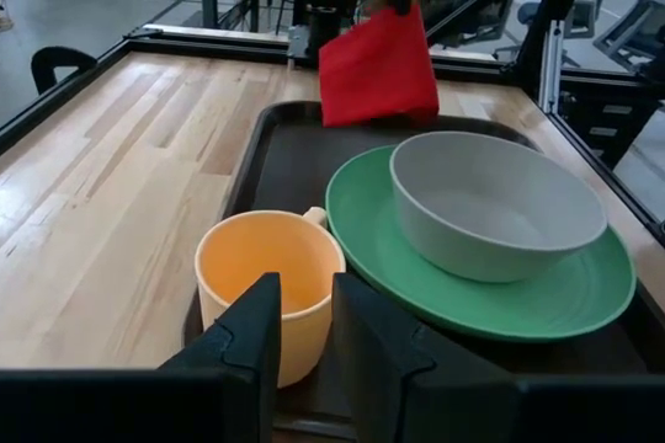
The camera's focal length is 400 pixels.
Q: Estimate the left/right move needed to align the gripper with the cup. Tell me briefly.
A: The off-center distance of the cup from the gripper centerline is 19 mm left.
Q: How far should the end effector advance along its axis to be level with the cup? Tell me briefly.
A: Depth-wise, along the approach, the cup lies in front of the fingers by 152 mm.
